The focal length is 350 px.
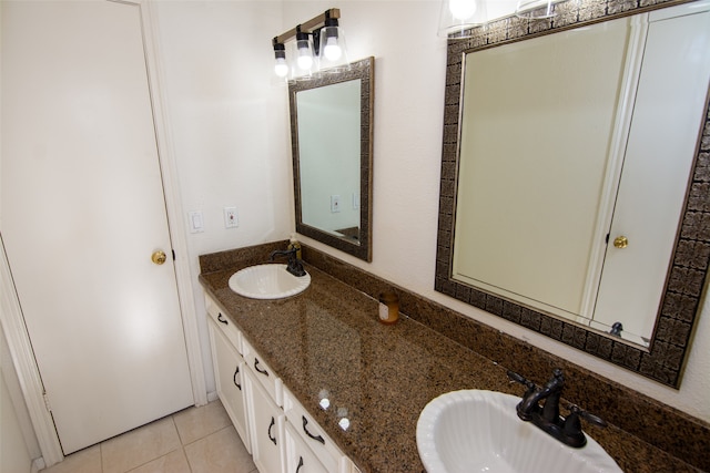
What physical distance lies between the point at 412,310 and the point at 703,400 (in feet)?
2.73

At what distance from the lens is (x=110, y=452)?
1.83 metres

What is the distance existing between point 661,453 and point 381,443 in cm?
64

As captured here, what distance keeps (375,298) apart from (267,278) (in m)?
0.73

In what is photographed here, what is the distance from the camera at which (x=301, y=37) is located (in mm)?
1525

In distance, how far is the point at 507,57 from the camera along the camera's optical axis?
3.25ft

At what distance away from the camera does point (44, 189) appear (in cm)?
150

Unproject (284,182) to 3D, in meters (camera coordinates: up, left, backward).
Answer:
(0.32, 0.42, -2.11)

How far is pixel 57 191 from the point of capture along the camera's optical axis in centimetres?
153

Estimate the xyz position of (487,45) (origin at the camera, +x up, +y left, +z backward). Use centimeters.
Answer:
(55, -38, -102)

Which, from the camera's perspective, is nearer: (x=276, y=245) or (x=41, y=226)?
(x=41, y=226)

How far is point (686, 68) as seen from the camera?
710 mm

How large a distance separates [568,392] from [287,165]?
67.8 inches

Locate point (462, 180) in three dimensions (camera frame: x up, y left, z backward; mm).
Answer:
(186, -351, -1160)

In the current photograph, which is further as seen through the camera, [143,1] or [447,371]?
[143,1]

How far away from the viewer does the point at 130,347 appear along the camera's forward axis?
72.4 inches

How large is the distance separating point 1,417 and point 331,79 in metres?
1.95

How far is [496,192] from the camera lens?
109cm

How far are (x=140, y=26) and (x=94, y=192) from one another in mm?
770

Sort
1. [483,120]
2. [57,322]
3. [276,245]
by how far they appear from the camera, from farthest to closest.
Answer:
[276,245] > [57,322] > [483,120]

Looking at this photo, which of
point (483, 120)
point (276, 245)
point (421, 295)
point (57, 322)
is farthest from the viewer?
point (276, 245)

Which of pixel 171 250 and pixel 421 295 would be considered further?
pixel 171 250

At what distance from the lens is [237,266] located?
202 centimetres
